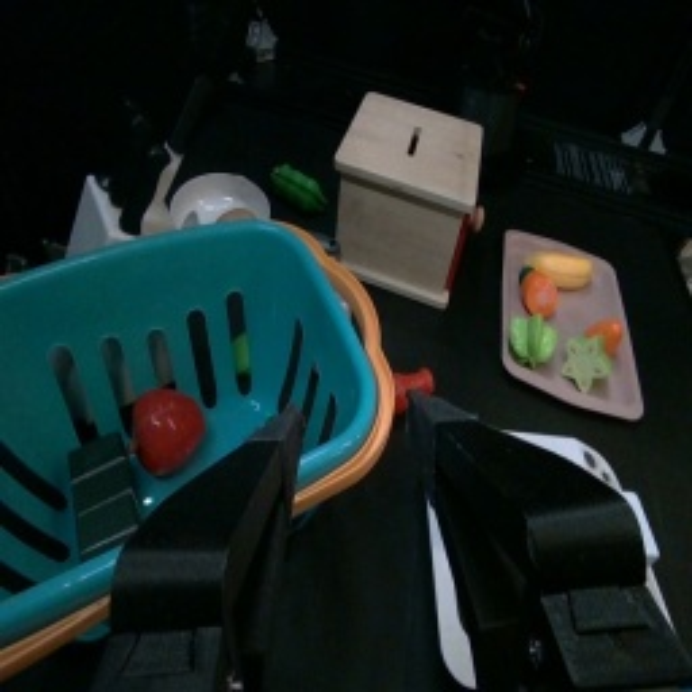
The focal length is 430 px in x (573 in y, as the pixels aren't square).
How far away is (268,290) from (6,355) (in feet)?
0.550

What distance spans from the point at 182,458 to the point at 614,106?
0.773 meters

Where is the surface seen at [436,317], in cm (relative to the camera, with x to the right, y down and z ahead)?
(9.5, -2.5, 45.2)

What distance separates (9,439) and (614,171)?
0.797 m

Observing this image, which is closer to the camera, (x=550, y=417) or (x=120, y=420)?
(x=120, y=420)

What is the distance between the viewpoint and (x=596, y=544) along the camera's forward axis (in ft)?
0.235

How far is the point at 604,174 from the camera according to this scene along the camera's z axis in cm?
66.1

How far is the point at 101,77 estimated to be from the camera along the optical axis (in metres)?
0.439

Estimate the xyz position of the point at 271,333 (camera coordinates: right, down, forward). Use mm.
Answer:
(-60, -9, 339)

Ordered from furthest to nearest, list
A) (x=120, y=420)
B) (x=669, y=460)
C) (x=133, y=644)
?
(x=669, y=460), (x=120, y=420), (x=133, y=644)

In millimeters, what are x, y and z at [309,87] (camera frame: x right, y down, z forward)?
(-64, -330, 711)

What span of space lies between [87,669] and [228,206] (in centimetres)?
36.4

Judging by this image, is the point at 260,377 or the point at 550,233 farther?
the point at 550,233

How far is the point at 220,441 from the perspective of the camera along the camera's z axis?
0.342 metres

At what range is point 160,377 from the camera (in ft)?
1.062

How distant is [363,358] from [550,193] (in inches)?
19.50

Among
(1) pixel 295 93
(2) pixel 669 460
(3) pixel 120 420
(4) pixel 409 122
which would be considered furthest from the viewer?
(1) pixel 295 93

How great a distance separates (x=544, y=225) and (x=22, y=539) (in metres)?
0.597

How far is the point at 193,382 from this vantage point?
330mm

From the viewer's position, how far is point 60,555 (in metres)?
0.275

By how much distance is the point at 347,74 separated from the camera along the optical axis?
75.2 cm

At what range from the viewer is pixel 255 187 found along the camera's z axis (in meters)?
0.503

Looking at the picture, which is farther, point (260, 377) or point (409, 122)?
point (409, 122)
